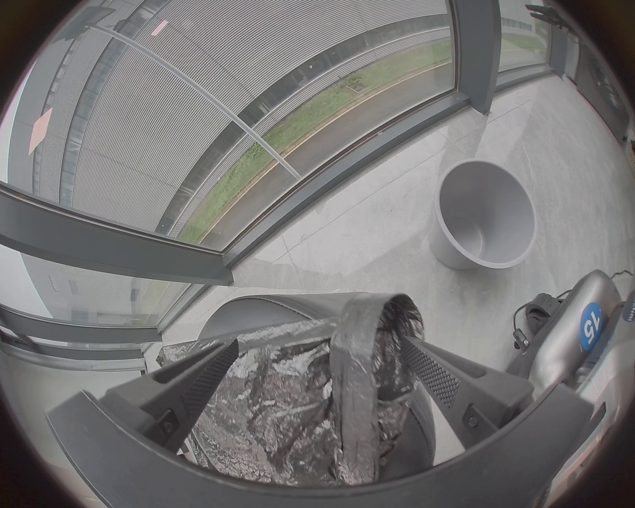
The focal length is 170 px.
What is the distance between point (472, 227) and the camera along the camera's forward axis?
1.329 ft

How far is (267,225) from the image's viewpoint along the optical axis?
0.680m

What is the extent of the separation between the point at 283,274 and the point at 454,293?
0.581 meters

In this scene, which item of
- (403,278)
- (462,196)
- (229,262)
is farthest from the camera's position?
(229,262)

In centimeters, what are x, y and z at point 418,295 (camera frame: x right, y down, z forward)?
(29.8, 12.3, 45.5)

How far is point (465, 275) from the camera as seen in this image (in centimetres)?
40.2

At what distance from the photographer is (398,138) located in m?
0.522

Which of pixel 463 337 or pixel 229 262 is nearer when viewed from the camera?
pixel 463 337

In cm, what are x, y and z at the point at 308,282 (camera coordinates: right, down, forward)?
(-3.3, 10.0, 59.6)

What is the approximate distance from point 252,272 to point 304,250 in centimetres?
26.5

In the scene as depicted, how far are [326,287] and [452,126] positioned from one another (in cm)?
78.6

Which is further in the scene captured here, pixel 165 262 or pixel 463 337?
pixel 165 262

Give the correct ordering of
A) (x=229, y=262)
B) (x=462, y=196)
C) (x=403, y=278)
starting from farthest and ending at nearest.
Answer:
(x=229, y=262), (x=403, y=278), (x=462, y=196)

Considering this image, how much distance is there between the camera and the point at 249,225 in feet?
2.399

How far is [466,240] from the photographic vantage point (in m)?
0.412

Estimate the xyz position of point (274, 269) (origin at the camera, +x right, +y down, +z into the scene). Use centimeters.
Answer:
(-17.4, 5.8, 66.7)

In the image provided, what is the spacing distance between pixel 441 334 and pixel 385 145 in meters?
0.655

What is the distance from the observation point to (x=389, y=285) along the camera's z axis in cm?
49.7

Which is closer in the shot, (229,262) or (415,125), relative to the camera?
(415,125)

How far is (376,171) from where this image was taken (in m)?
0.564

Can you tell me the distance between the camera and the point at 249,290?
2.307 ft

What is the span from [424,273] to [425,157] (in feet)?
1.328

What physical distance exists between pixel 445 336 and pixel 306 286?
475 mm
